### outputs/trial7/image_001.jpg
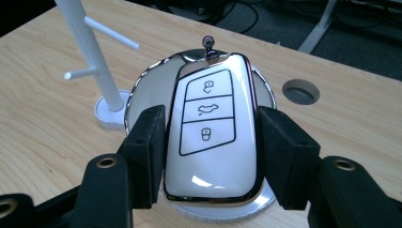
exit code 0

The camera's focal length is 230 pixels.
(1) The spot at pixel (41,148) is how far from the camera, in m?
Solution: 0.287
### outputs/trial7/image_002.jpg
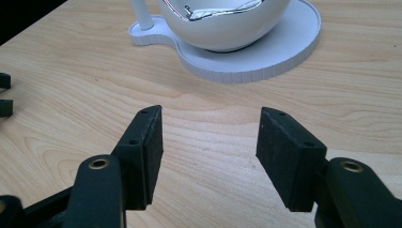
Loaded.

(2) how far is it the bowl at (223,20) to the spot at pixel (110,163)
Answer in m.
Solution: 0.169
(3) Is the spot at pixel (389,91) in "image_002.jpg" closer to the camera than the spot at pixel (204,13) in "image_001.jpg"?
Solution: Yep
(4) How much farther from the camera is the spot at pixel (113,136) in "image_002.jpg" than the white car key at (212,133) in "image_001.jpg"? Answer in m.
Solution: 0.141
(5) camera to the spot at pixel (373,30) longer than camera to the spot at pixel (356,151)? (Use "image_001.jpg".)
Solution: Yep
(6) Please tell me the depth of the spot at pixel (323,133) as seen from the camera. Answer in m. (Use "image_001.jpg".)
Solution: 0.289
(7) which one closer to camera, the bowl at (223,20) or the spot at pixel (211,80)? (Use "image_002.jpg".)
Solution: bowl at (223,20)
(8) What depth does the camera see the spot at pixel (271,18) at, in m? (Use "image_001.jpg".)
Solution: 1.615
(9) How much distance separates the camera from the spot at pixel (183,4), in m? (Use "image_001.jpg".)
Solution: 1.628
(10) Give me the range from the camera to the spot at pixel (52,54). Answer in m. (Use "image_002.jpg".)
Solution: 0.388
